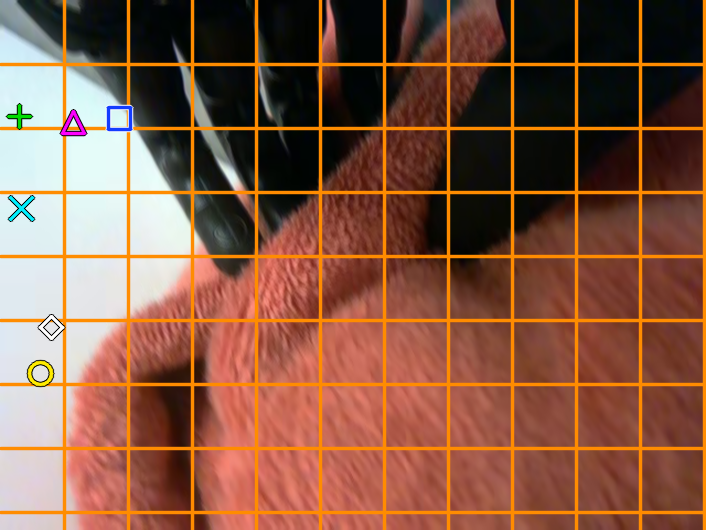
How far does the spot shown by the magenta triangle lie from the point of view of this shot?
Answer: about 0.425 metres
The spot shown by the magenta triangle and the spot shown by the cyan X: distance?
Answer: about 0.098 metres
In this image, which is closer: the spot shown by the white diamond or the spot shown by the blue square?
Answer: the spot shown by the white diamond
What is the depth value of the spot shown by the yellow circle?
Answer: about 0.369 metres
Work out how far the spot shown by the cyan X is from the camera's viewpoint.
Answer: about 0.396 metres
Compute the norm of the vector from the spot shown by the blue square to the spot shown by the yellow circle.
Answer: about 0.260 metres
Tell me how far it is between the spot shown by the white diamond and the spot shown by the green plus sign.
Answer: about 0.205 metres
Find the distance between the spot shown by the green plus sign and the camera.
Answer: about 0.408 metres
